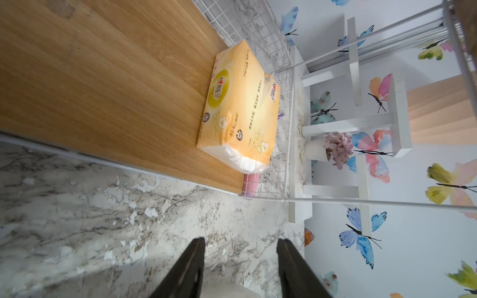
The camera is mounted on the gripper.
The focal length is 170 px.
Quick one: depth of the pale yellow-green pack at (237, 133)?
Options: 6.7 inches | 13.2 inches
6.7 inches
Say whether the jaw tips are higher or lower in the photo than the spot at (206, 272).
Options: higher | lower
higher
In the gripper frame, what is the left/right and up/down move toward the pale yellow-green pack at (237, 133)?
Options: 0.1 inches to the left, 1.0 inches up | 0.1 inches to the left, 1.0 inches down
0.1 inches to the left, 1.0 inches up
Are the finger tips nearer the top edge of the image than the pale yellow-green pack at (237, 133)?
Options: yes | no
no
